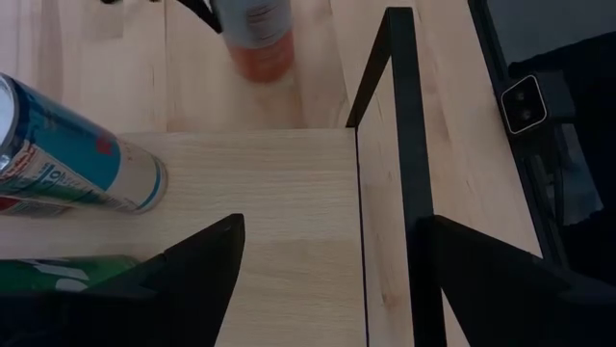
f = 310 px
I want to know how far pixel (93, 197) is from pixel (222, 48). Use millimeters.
212

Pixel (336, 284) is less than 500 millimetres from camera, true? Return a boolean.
True

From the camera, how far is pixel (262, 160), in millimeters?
261

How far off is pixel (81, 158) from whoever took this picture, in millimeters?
165

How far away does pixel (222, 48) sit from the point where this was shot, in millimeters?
333

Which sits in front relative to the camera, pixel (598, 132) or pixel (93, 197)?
pixel (93, 197)

